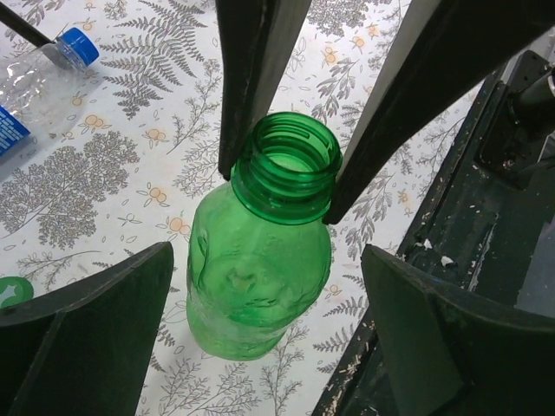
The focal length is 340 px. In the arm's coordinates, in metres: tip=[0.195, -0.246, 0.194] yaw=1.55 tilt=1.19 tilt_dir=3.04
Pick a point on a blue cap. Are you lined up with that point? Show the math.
Blue cap: pixel (75, 39)
Spot straight below the gripper: (267, 252)
Offset right in the picture ≈ -0.150 m
Offset up in the picture ≈ 0.203 m
Picture right, in the arm's axes = (cos(yaw), sin(yaw)) = (cos(1.55), sin(1.55)) = (0.021, 1.000)
Picture up, in the arm's axes = (-sin(yaw), cos(yaw)) = (-1.000, 0.021)
Move = offset right · picture right + offset up · picture up = -0.150 · (0.021, 1.000) + 0.203 · (-1.000, 0.021) = (-0.206, -0.146) m
New position = tip + move = (0.195, -0.246) + (-0.206, -0.146) = (-0.011, -0.392) m
Length of the move = √((-0.206)² + (-0.146)²) = 0.252 m
Lined up (within 0.02 m)? 0.252 ≥ 0.02, so no
